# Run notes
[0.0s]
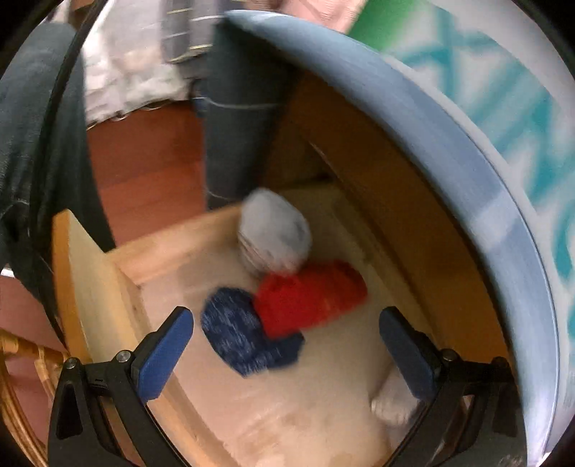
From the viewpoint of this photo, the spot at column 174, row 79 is 23 inches away.
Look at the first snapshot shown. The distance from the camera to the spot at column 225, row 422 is 6 inches.
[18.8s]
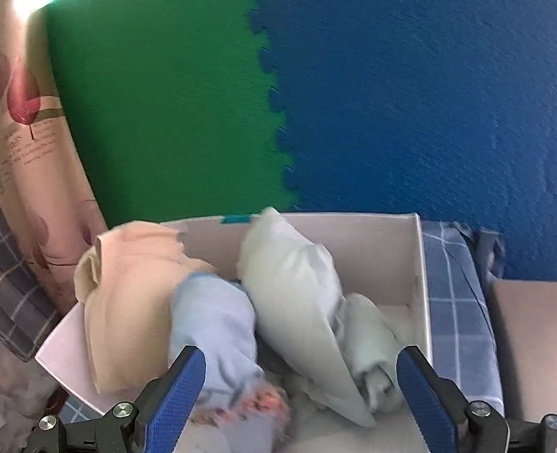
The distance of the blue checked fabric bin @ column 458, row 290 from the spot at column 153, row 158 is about 25 inches.
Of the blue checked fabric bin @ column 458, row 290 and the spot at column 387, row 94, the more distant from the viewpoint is the spot at column 387, row 94.
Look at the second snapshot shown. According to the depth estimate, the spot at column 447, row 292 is 12 inches from the camera.
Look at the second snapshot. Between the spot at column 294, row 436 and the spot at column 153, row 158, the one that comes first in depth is the spot at column 294, row 436.
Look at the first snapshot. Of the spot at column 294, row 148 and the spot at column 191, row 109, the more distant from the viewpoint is the spot at column 191, row 109.
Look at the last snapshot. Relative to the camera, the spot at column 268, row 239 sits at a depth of 9 inches.
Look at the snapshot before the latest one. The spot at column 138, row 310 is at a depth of 6 inches.
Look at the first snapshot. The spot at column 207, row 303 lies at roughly 8 inches from the camera.
